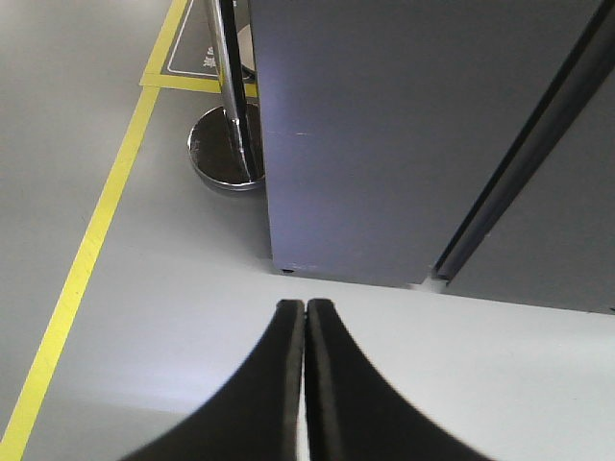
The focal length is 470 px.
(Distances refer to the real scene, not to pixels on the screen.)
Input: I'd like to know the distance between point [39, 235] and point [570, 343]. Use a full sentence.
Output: Taking depth into account, point [39, 235] and point [570, 343] are 52.5 inches apart.
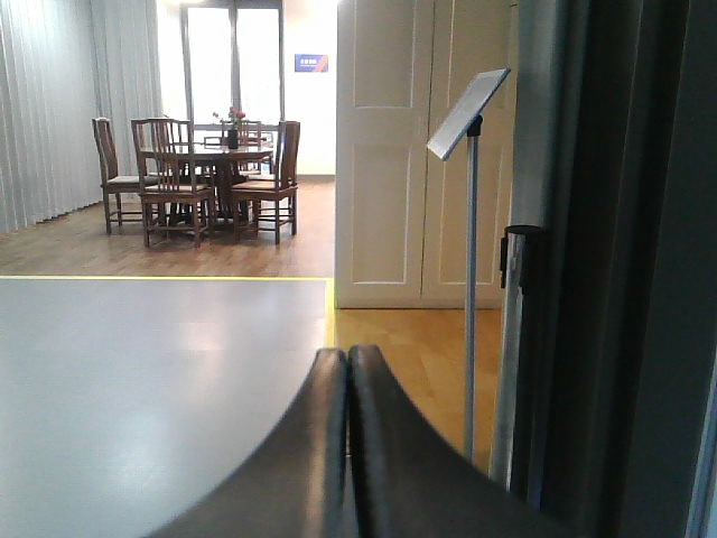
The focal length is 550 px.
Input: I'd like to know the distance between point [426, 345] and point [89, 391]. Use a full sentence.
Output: Taking depth into account, point [426, 345] and point [89, 391] are 55.8 inches apart.
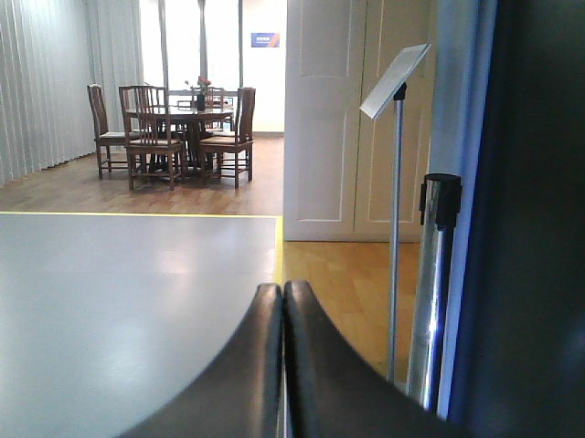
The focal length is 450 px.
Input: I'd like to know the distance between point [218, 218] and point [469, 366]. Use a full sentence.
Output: Taking depth into account, point [218, 218] and point [469, 366] are 95.5 inches apart.
